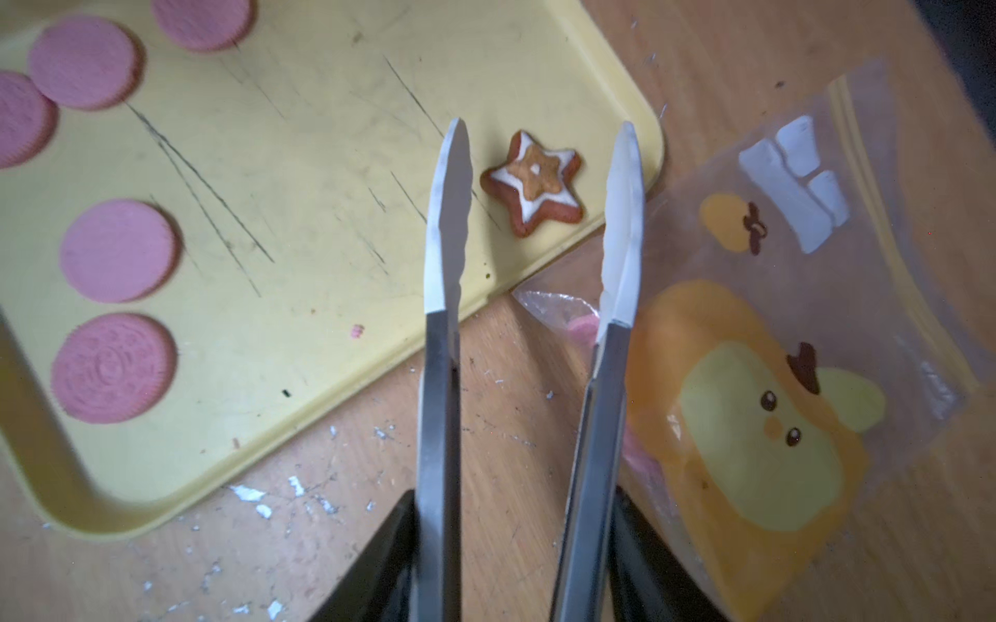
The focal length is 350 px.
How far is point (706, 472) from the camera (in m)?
0.15
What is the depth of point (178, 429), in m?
0.15
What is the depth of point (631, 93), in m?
0.19
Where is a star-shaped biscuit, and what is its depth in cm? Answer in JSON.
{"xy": [537, 183], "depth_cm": 16.9}
